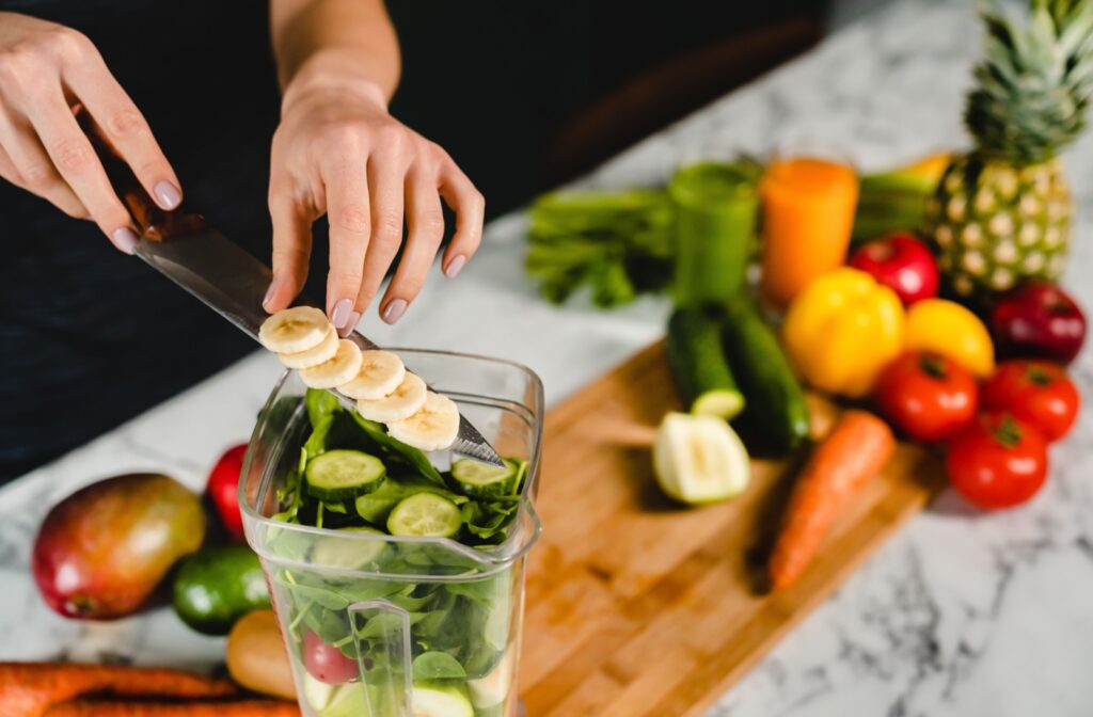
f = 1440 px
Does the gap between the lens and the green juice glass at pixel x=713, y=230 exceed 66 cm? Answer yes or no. Yes.
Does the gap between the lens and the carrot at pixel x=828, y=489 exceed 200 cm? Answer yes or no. No.
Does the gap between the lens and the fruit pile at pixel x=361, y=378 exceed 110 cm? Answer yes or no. No.
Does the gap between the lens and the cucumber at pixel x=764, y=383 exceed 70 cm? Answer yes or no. Yes.
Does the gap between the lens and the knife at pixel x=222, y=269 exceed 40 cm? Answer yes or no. Yes.
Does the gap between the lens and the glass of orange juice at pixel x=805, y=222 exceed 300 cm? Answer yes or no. No.
